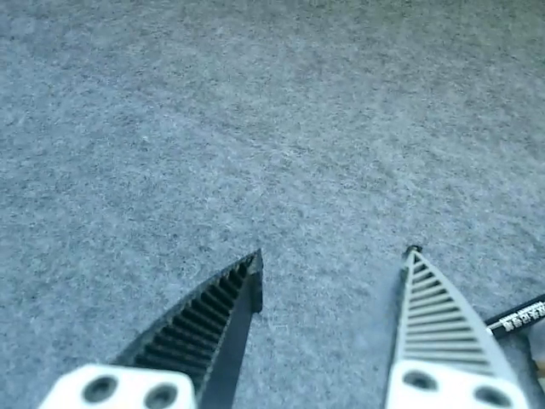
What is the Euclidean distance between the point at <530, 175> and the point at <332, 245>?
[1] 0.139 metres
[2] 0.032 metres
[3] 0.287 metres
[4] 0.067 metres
[1]
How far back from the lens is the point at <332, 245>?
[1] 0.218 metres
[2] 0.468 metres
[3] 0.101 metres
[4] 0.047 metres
[1]
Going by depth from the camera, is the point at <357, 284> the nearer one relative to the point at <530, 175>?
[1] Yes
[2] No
[1]
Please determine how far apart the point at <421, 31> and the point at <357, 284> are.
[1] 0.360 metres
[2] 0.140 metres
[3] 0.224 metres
[3]
